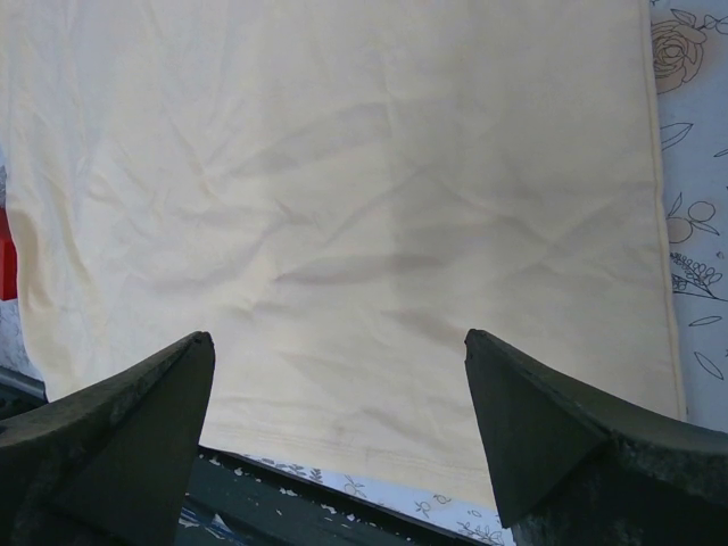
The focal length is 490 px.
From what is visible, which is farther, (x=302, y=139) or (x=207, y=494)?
(x=207, y=494)

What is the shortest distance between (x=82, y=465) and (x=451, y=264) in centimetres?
19.9

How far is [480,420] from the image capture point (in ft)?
0.444

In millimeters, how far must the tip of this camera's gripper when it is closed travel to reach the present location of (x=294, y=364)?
173

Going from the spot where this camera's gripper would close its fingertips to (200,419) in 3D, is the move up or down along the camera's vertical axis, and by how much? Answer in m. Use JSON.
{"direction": "down", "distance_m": 0.020}

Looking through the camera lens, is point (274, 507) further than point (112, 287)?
No

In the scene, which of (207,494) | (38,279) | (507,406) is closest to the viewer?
(507,406)

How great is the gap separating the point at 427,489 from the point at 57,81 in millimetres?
411

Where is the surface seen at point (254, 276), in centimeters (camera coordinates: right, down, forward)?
(-7.1, 0.3, 31.7)

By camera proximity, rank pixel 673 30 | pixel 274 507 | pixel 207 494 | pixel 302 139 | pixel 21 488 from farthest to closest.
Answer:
pixel 207 494 → pixel 274 507 → pixel 302 139 → pixel 673 30 → pixel 21 488

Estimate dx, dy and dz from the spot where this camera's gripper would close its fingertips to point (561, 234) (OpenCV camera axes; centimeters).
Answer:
(9.5, -3.7, 7.2)

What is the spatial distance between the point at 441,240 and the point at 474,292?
0.031 m

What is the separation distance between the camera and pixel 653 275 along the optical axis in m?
0.206

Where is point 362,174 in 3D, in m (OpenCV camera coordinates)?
(-0.001, -0.053, 0.265)

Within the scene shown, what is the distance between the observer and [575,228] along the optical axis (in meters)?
0.218

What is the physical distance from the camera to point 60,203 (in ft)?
1.350

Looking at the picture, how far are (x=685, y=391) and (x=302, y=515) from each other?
0.251 meters

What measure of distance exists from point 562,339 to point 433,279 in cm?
6.7

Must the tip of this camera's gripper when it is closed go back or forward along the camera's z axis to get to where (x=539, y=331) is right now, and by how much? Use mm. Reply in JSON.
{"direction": "forward", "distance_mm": 84}

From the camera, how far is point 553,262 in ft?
0.736

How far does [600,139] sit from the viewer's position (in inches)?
8.14

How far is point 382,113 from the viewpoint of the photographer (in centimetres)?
25.2

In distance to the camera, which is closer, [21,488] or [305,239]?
[21,488]

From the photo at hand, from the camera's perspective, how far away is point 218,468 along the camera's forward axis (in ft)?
1.238

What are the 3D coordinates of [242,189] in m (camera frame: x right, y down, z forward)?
(-0.077, -0.053, 0.308)

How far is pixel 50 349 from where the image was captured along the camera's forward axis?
457 mm

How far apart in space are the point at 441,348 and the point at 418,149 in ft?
0.337
